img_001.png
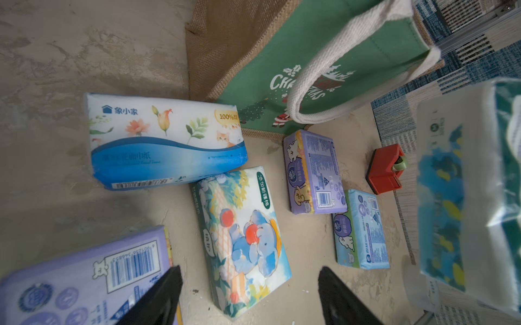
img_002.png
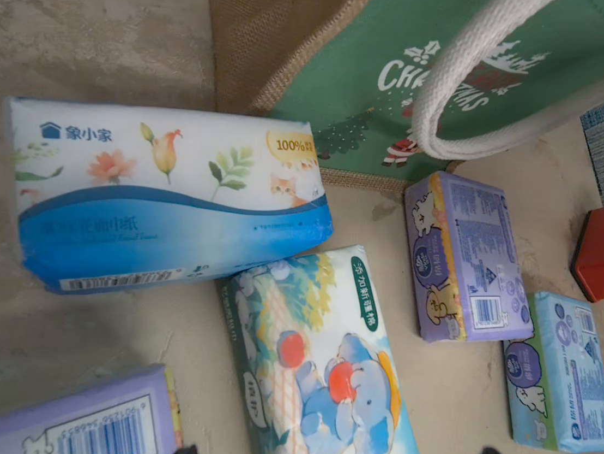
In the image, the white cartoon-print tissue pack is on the left.
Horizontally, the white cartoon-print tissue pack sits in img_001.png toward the left.
